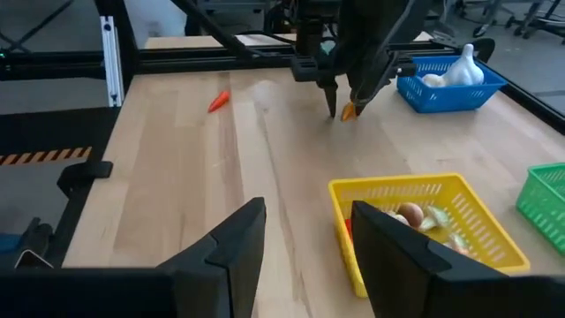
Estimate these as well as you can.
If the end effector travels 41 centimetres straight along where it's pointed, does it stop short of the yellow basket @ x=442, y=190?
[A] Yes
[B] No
B
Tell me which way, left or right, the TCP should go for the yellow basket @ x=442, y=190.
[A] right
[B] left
A
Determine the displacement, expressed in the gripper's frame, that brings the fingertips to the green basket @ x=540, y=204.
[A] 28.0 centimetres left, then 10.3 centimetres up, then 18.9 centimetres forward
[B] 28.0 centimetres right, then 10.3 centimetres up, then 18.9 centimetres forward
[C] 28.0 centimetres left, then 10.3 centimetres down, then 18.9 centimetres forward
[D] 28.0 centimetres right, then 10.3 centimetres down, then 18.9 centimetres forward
D
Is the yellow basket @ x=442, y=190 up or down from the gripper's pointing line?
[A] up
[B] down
B
